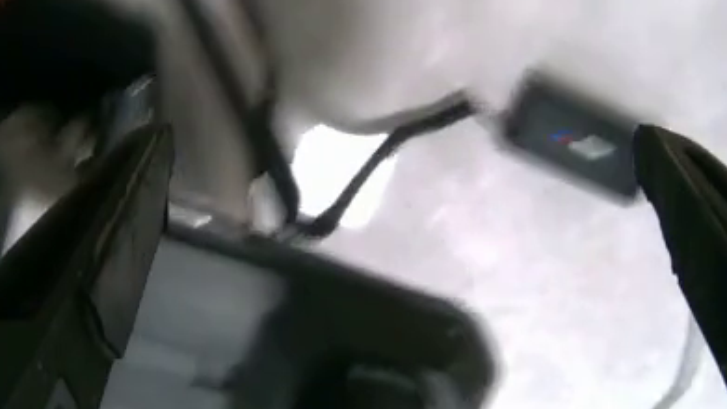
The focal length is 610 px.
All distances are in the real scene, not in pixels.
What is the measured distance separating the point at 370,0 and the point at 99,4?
0.36 metres

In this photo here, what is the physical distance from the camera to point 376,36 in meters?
0.77

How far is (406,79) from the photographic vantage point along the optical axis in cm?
79.7

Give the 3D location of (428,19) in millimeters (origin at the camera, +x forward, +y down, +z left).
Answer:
(770, -238, -84)

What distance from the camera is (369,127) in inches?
31.84

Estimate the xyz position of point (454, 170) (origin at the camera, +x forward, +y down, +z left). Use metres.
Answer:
(0.840, -0.048, -0.125)

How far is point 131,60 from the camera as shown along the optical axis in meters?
0.50

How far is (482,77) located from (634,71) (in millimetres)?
213

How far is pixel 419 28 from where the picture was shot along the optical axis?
2.539 ft

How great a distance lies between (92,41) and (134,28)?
0.118 ft

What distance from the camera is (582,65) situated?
80.1 centimetres

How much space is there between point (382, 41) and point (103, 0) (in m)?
0.37

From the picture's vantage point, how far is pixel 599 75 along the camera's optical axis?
2.664ft

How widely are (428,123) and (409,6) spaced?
0.510ft

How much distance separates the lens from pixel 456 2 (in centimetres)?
76.5

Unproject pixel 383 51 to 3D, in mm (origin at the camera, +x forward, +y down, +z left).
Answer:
(778, -199, -26)

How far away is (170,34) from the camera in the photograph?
50.5 centimetres

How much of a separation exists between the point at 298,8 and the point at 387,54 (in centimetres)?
12.8
